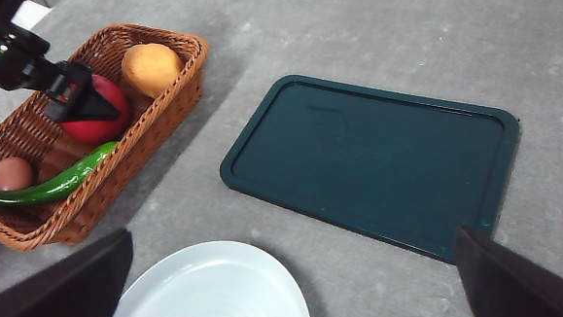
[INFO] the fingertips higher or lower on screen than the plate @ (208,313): higher
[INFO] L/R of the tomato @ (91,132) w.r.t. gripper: left
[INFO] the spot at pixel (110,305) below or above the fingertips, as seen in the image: below
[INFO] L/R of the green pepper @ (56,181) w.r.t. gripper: left
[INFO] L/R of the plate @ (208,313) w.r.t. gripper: left
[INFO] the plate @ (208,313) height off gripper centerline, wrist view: down by 202mm
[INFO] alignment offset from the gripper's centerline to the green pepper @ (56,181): left by 251mm; down by 143mm
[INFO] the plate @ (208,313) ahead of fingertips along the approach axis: 187mm
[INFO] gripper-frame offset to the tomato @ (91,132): left by 225mm; down by 103mm; forward by 357mm
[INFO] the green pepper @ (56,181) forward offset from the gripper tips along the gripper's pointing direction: 316mm
